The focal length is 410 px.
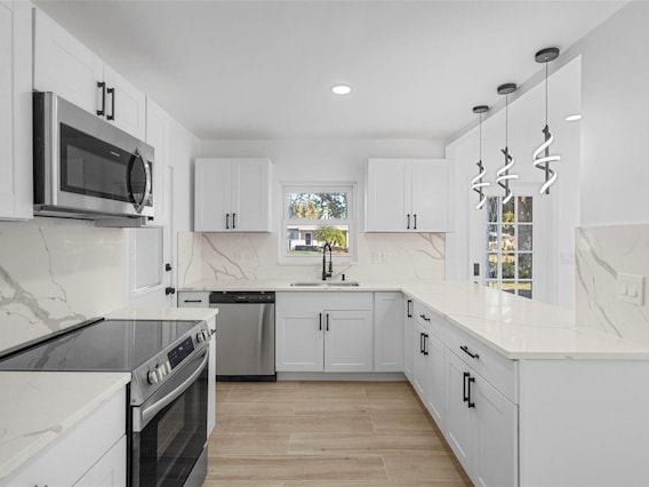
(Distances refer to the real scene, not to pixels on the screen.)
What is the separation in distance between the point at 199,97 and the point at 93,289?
5.20 ft

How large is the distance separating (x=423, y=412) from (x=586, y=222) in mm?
1858

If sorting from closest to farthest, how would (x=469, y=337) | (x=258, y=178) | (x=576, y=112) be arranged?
(x=469, y=337), (x=576, y=112), (x=258, y=178)

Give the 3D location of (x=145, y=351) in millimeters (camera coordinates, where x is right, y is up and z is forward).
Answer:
(-721, -436, 1640)

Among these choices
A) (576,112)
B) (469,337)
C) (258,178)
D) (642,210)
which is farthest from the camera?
(258,178)

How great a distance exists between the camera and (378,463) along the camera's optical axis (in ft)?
8.00

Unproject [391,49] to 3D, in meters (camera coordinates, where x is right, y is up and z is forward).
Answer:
(0.37, 1.06, 2.24)

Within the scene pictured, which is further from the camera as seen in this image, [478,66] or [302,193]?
[302,193]

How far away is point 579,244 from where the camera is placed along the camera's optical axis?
6.95 feet

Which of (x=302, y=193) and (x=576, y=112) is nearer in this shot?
(x=576, y=112)

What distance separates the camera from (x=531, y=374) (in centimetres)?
164

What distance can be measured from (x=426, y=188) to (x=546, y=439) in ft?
9.12

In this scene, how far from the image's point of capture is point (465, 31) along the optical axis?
2.04m

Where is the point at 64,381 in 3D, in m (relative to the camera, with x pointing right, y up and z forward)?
(-0.83, -0.44, 1.30)

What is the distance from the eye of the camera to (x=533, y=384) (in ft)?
5.37

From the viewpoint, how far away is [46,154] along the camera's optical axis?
1392 millimetres

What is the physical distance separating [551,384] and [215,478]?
71.2 inches

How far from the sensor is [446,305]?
8.90ft

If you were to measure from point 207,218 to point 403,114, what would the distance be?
2.10 meters

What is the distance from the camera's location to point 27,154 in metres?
1.36

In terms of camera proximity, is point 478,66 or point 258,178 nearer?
point 478,66

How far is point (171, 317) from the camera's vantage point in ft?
7.62

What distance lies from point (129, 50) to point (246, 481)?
8.13ft
